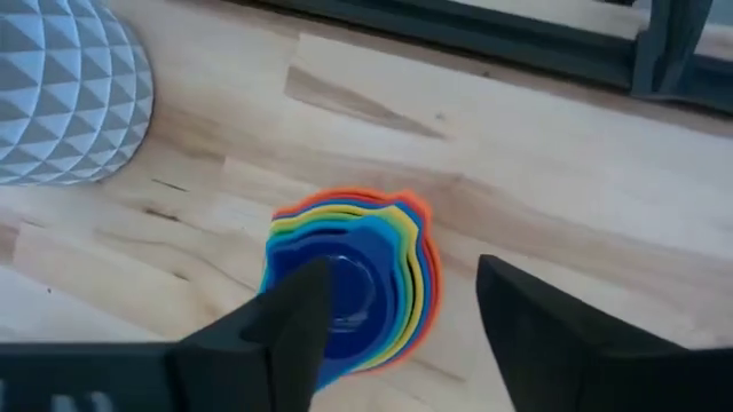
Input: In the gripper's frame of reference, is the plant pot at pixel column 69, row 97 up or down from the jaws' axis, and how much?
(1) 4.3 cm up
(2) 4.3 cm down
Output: 1
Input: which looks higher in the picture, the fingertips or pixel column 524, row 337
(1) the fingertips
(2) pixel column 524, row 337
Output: 1
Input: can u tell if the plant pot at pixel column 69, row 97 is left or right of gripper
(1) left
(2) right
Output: 1
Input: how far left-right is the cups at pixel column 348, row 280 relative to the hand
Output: 2.0 cm left
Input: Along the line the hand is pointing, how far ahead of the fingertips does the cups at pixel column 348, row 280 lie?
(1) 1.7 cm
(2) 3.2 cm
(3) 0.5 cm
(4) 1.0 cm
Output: 2
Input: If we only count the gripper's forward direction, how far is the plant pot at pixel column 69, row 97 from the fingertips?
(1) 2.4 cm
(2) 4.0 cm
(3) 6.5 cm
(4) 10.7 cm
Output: 4
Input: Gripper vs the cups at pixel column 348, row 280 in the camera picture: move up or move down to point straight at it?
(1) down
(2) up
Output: 1
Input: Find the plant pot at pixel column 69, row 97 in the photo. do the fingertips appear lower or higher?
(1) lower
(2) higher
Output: 1
